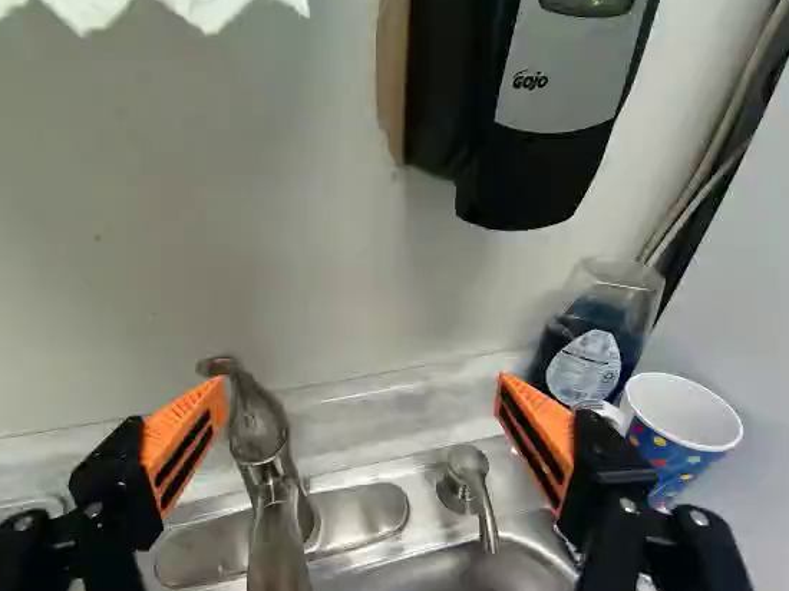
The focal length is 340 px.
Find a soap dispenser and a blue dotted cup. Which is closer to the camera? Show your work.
Soap dispenser: at (553, 103), depth ≈ 18.3 cm
Blue dotted cup: at (684, 426), depth ≈ 29.1 cm
Depths: 18.3 < 29.1
Closer: soap dispenser
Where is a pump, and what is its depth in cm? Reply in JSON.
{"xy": [466, 482], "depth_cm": 34.5}
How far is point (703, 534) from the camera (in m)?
0.09
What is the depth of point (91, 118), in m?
0.22
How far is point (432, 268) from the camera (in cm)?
34.1
